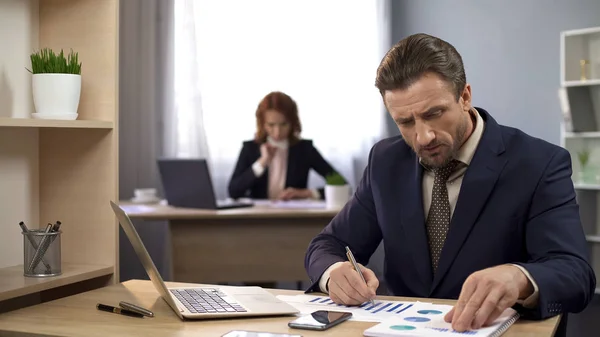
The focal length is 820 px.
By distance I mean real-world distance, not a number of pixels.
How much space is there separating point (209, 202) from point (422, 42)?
267 centimetres

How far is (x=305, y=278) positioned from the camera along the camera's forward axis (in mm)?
4379

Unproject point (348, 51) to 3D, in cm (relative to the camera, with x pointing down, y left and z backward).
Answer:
(-88, -37, -616)

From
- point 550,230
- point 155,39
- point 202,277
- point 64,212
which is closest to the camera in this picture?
point 550,230

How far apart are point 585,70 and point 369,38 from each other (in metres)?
1.62

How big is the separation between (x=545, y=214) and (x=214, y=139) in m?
4.39

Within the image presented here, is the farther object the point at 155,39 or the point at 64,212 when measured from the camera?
the point at 155,39

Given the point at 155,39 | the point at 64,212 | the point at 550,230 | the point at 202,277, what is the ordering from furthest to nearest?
the point at 155,39, the point at 202,277, the point at 64,212, the point at 550,230

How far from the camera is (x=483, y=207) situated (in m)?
2.03

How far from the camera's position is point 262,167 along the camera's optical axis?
18.2 ft

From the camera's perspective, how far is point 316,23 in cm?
616

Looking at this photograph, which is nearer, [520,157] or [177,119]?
[520,157]

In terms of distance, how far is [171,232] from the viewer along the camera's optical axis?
4.43 m

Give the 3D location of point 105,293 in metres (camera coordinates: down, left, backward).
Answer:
(0.30, 0.47, -1.97)

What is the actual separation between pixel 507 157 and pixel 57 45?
125cm

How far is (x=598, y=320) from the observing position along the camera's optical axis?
5.01 m

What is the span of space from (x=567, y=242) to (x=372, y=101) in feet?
14.3

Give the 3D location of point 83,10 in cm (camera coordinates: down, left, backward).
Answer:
(-43, 58, -220)

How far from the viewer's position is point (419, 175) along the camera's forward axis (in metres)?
2.16

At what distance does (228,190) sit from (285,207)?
1217 millimetres

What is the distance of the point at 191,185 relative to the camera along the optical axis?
14.9 feet

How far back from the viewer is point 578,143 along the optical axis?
5.39 metres

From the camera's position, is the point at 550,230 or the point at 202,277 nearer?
the point at 550,230
